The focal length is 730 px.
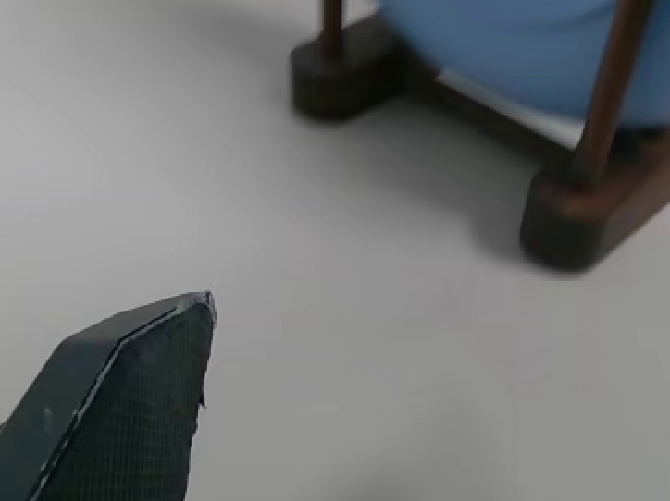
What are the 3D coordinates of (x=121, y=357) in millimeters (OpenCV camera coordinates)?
(-21, 11, 75)

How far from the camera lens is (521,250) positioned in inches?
7.79

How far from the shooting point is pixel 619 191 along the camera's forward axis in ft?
0.618

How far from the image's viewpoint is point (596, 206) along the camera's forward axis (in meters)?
0.183

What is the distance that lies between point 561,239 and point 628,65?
0.154 ft

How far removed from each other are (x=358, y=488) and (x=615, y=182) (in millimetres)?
108

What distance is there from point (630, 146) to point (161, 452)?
16.4 cm

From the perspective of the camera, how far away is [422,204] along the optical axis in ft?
0.692

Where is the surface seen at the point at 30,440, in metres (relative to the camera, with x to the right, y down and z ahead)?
(-0.026, 0.017, 0.065)

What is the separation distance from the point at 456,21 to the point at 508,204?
0.179ft

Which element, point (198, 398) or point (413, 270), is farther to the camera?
point (413, 270)

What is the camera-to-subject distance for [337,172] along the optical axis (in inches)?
8.70

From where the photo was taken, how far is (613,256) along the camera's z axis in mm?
196

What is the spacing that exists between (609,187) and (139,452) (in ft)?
0.491

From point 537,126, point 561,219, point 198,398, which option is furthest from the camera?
point 537,126

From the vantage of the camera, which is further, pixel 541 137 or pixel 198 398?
pixel 541 137

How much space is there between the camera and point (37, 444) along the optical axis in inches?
2.55

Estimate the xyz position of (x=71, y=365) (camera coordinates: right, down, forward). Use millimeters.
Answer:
(-26, 11, 74)

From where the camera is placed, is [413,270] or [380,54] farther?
[380,54]

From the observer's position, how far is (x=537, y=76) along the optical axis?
0.192 meters

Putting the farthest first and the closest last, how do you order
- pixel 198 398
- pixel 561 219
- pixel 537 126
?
pixel 537 126 → pixel 561 219 → pixel 198 398

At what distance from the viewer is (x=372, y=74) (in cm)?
24.1
